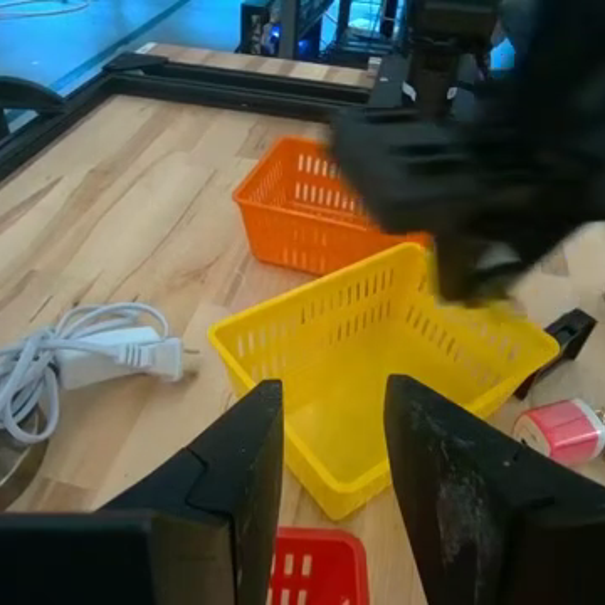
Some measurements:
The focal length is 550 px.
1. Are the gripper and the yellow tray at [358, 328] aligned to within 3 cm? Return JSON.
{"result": false}
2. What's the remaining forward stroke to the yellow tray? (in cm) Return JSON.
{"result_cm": 23.1}
